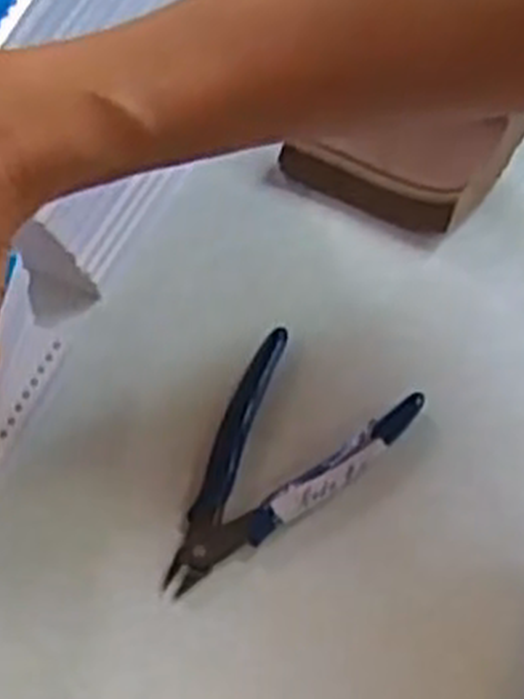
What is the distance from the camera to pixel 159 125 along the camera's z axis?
1.111ft

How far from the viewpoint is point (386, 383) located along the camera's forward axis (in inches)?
18.38

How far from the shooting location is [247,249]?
0.50 m

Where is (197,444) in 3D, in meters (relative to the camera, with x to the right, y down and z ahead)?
(-0.026, 0.040, 0.452)

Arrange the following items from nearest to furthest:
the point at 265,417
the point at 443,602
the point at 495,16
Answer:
the point at 495,16 < the point at 443,602 < the point at 265,417

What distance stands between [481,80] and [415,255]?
0.14 meters

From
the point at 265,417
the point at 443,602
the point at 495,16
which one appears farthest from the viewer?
the point at 265,417

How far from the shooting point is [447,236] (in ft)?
1.64

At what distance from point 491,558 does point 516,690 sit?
5.3 cm

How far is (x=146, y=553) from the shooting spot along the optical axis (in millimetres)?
426

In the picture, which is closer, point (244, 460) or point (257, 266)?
point (244, 460)

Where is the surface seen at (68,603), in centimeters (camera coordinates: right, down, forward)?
(-7.5, 9.8, 41.6)

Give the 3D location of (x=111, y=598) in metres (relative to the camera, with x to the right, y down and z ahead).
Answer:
(-0.058, 0.096, 0.417)

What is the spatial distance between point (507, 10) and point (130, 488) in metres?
0.22

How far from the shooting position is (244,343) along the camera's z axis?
47.7 centimetres

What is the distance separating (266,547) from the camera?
424mm

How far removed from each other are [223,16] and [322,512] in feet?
0.61

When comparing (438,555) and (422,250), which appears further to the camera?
(422,250)

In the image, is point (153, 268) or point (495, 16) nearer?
point (495, 16)

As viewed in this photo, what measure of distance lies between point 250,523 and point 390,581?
0.193 feet

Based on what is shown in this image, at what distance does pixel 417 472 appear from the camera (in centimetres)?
44.1

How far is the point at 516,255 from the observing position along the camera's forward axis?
1.630ft
